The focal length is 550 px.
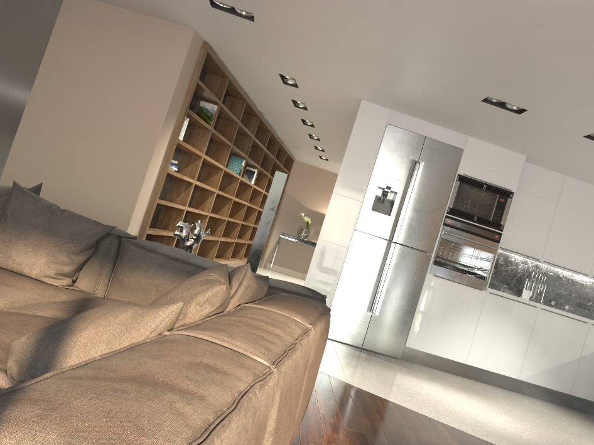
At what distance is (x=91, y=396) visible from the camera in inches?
29.4

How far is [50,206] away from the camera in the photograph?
106 inches

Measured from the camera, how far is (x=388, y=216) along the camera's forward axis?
5760 millimetres

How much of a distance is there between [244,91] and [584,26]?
16.1 ft

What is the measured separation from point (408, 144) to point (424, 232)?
0.96 meters

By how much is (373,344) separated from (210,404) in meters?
5.05

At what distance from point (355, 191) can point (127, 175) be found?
87.8 inches

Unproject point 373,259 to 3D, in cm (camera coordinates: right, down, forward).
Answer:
(80, 39, 575)

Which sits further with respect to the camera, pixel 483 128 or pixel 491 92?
pixel 483 128

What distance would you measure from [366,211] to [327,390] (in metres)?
2.43

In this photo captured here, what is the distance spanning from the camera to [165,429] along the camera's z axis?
0.73 metres

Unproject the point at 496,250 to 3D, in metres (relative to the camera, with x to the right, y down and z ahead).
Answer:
(2.15, 0.30, 5.78)

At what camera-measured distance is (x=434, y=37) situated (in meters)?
3.67

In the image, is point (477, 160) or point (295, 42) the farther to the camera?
point (477, 160)

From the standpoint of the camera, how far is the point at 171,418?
0.77m

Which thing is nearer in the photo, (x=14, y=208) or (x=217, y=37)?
(x=14, y=208)

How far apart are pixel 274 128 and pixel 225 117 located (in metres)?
2.09

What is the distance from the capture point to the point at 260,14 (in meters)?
4.35

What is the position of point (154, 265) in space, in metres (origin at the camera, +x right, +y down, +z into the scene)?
(-0.68, 0.21, 2.74)

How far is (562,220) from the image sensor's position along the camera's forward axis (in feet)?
19.9

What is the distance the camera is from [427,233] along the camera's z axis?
5.77 metres

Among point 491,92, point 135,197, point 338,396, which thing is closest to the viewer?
point 338,396

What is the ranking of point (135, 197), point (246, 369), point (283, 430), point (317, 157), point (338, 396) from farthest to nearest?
point (317, 157) → point (135, 197) → point (338, 396) → point (283, 430) → point (246, 369)
